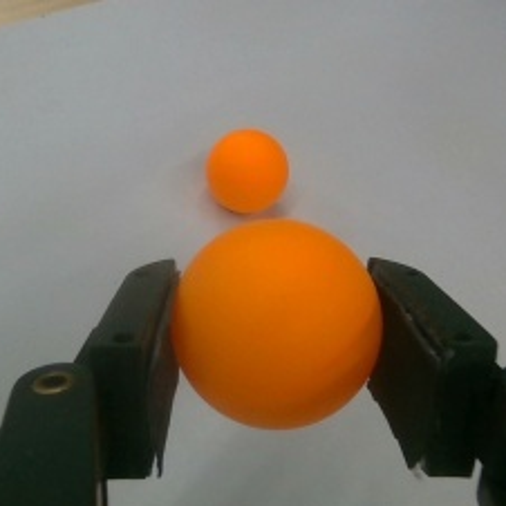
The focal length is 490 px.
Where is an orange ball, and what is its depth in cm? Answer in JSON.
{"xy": [276, 323], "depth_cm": 6.8}
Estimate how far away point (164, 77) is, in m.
0.298
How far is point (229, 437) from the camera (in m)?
0.181
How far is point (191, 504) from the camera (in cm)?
16.6
